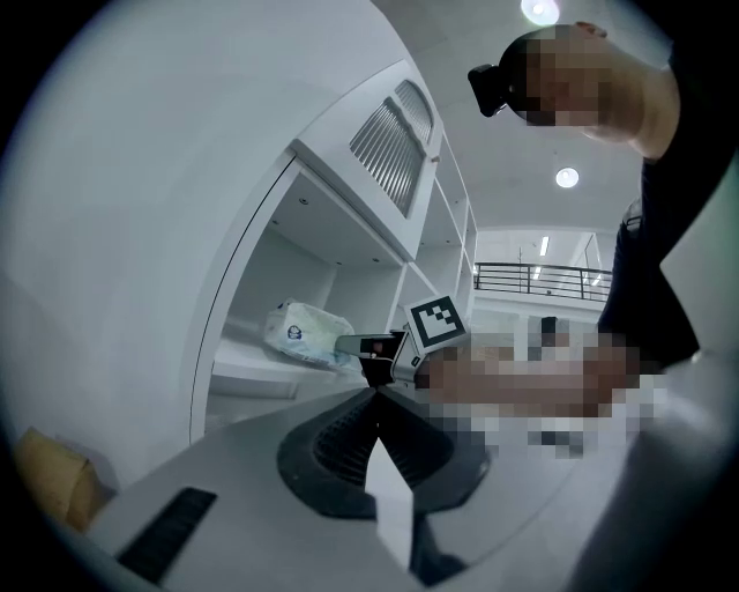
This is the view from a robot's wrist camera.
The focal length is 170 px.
Operator: I'm trying to figure out if the pack at (304, 333) or the spot at (517, 285) is closer to the camera. Which?
Robot: pack at (304, 333)
Operator: I'm trying to figure out if the spot at (298, 162) or the spot at (301, 248) is closer to the camera. Which?
Robot: spot at (298, 162)
Operator: I'm trying to figure out if the spot at (454, 149) or the spot at (502, 246) is closer to the camera. Which?
Robot: spot at (454, 149)
Operator: I'm trying to figure out if the spot at (464, 162) or the spot at (358, 372) is closer to the camera. Which?
Robot: spot at (358, 372)
